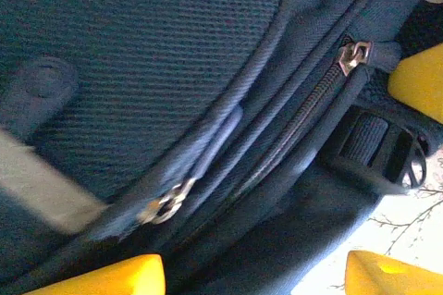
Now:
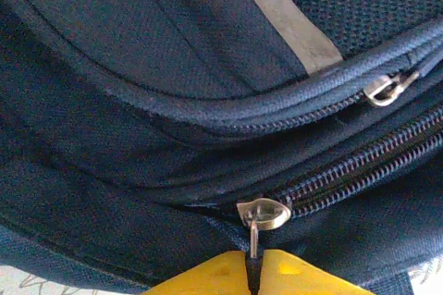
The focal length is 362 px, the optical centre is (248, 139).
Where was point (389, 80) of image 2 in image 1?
moved
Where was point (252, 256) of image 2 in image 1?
on the gripper
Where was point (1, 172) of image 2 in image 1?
out of view
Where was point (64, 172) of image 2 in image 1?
out of view
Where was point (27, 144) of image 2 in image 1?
out of view
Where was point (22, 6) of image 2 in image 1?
out of view
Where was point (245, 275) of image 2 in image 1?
on the gripper
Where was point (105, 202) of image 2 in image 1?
out of view
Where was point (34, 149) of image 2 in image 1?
out of view
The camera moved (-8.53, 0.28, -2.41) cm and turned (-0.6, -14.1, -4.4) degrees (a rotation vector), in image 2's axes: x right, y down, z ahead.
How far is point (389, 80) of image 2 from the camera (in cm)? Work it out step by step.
Same point in image 1: it moved, so can't triangulate
Depth by eye ≈ 9.3 cm
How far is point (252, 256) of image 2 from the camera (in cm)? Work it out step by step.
Same point in image 1: it moves with the camera, so can't triangulate
Depth by eye ≈ 8.7 cm
